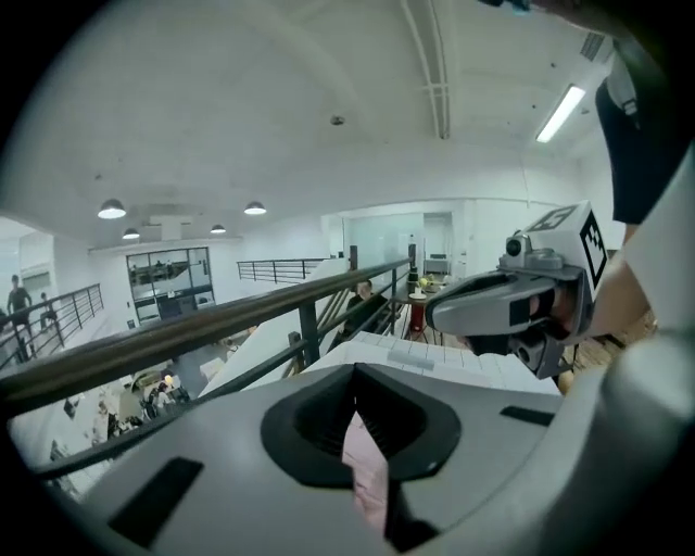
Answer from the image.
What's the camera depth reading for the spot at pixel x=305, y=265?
490 centimetres
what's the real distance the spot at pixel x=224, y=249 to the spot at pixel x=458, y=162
825 centimetres
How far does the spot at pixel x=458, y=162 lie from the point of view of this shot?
233 centimetres
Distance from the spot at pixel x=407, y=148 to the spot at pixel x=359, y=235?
312 centimetres
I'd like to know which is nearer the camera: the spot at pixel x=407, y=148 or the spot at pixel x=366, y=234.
the spot at pixel x=407, y=148
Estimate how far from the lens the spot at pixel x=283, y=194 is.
430 centimetres
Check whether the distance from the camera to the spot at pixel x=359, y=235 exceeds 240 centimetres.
yes
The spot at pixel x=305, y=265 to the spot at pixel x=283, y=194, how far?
222 centimetres
